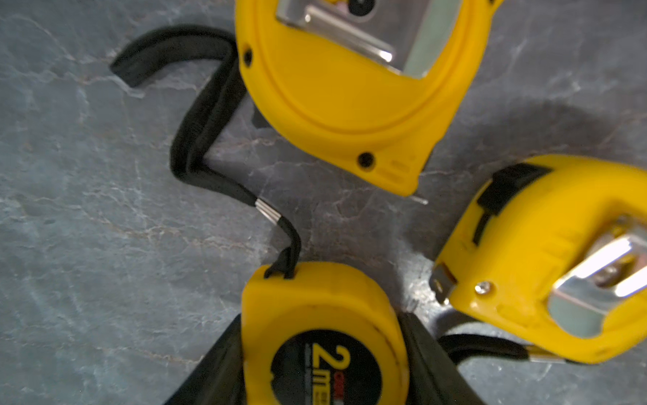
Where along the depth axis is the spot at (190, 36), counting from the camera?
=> 7.6 centimetres
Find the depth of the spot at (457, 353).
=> 9.6 centimetres
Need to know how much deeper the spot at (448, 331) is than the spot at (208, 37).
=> 2.8 centimetres
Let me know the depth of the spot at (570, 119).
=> 7.7 centimetres
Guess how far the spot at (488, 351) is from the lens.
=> 9.2 centimetres
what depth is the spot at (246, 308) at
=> 7.6 centimetres
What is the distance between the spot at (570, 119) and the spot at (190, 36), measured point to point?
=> 12.4 centimetres
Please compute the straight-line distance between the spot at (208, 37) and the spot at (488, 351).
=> 14.0 centimetres
